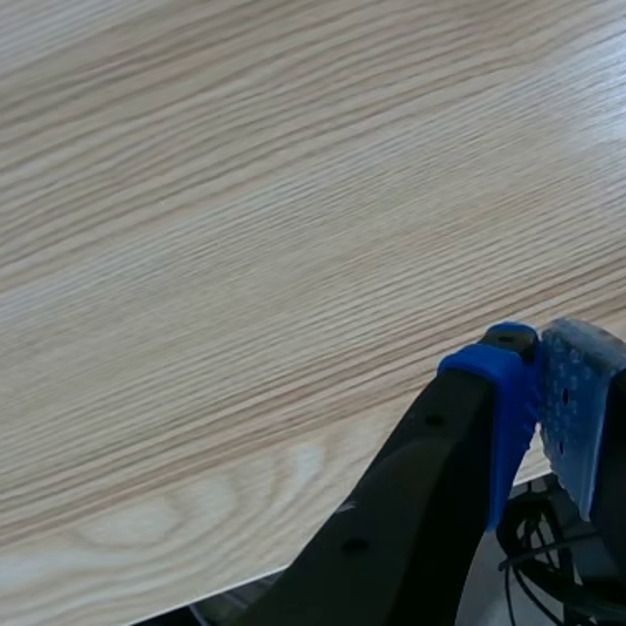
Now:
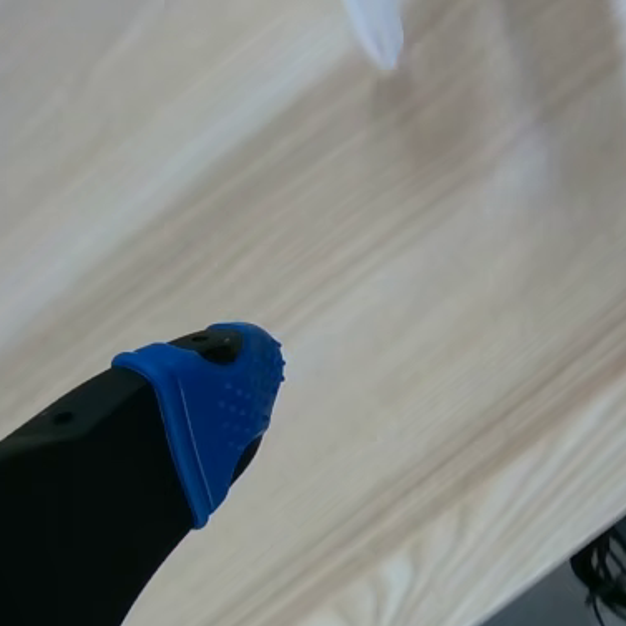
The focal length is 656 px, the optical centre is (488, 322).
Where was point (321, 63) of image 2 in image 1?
out of view
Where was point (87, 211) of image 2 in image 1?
out of view
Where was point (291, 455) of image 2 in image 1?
[231, 301]
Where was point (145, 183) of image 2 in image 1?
out of view
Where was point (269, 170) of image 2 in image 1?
out of view
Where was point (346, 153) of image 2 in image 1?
out of view
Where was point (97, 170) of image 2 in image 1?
out of view
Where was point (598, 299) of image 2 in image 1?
[614, 230]
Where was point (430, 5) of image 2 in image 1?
out of view
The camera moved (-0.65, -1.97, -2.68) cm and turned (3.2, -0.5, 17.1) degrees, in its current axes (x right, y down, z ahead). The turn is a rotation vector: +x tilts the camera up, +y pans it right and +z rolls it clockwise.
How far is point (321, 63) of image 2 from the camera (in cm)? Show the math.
In image 1: out of view, so can't triangulate
Depth ≈ 26.2 cm
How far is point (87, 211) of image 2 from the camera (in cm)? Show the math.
In image 1: out of view, so can't triangulate
Depth ≈ 27.4 cm
